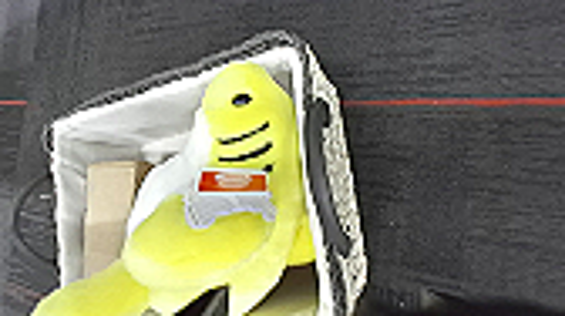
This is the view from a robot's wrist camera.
Would pixel (x=341, y=260) be more than 20 centimetres from the camera in this shot?
yep

What's the as-the-crow-flies distance from pixel (x=163, y=82) to the yellow soft toy @ (x=230, y=220)?
~21.3 centimetres

How much further away from here is pixel (x=223, y=38) than pixel (x=512, y=79)?
~16.3 centimetres

Find the depth of the yellow soft toy @ (x=230, y=220).
~20.5 centimetres

Depth to pixel (x=223, y=176), please.
~22.9 centimetres

Now determine: pixel (x=321, y=52) or pixel (x=112, y=284), which is farther from the camera?
pixel (x=321, y=52)

Pixel (x=321, y=52) to pixel (x=341, y=260), how far?
~31.1 centimetres

